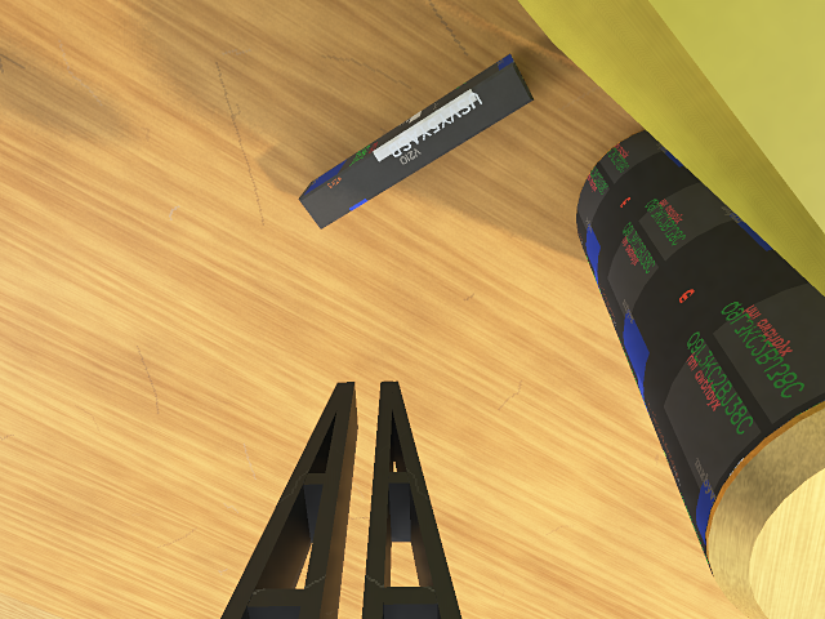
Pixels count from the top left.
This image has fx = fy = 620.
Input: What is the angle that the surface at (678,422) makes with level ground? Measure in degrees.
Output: about 90°
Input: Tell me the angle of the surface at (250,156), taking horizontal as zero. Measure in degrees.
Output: about 0°
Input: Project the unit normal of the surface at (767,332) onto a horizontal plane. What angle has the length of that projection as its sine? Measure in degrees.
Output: about 90°
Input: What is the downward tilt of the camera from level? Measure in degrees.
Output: about 61°
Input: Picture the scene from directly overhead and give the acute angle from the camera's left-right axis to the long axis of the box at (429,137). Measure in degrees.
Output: about 33°
